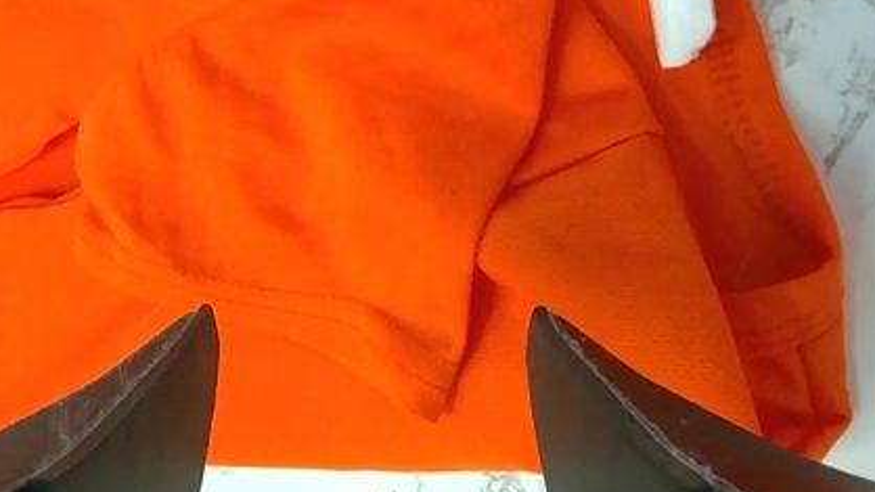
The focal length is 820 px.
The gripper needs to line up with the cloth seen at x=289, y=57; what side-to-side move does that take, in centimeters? 2.3 centimeters to the left.
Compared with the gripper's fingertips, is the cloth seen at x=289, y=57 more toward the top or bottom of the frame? Top.
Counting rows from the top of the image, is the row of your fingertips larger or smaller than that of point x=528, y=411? Smaller.
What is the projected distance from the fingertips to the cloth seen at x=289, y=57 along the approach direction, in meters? 0.103 meters.
